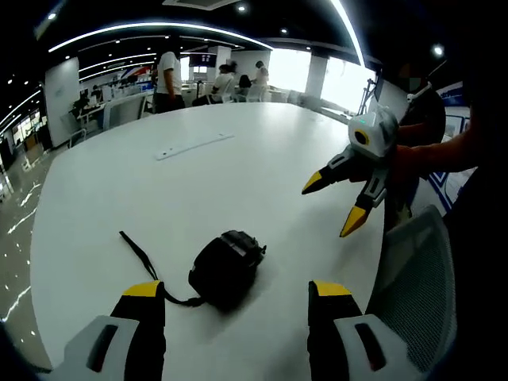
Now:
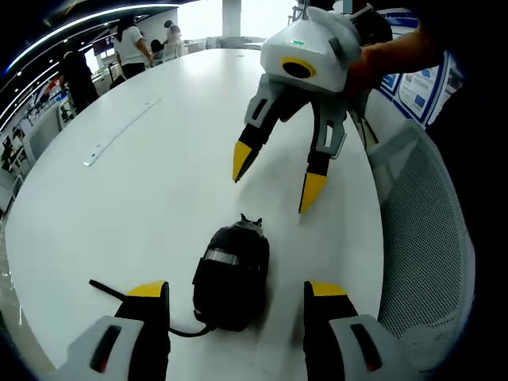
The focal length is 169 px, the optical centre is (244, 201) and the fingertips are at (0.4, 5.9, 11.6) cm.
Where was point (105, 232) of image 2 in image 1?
[152, 209]
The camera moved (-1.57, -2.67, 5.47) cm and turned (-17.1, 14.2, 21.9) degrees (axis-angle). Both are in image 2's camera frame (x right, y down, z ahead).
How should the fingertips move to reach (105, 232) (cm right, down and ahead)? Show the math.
Match in image 1: (152, 209)
Lens distortion: too large to triangulate
Depth by eye ≈ 20.1 cm
Right of the camera ≈ -22.7 cm
Down from the camera ≈ 5.1 cm
From the fingertips = (right, down, depth) - fingertips = (-22.7, 5.1, 20.1) - (0.4, 5.9, 11.6) = (-23.1, -0.8, 8.5) cm
If I closed now, would that point be between the fingertips? no
